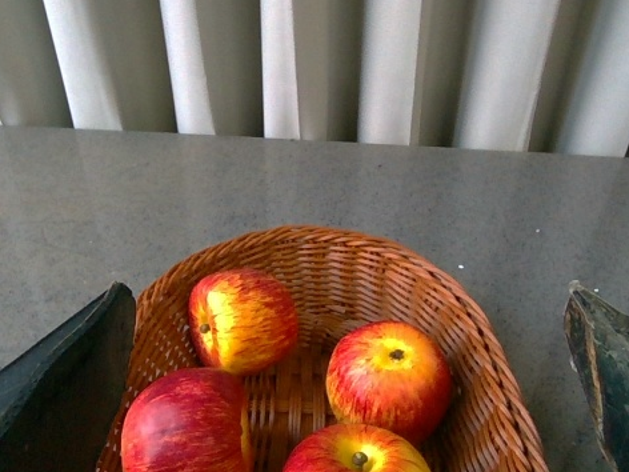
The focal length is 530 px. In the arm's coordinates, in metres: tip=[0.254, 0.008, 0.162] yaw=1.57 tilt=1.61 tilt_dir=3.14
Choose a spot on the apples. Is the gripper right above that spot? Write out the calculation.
Apples: pixel (389, 379)
Where the gripper would land: below the picture
Gap right in the picture ≈ 0.043 m
Gap up in the picture ≈ 0.120 m
Picture right, in the arm's axes = (cos(yaw), sin(yaw)) = (cos(1.57), sin(1.57)) = (0.001, 1.000)
Picture up, in the arm's axes = (-sin(yaw), cos(yaw)) = (-1.000, 0.001)
Move = gap right × picture right + gap up × picture up = 0.043 × (0.001, 1.000) + 0.120 × (-1.000, 0.001) = (-0.120, 0.043) m
New position = tip + move = (0.254, 0.008) + (-0.120, 0.043) = (0.134, 0.051) m
Length of the move = √((-0.120)² + 0.043²) = 0.127 m
Lined up (within 0.02 m)? 0.127 ≥ 0.02, so no
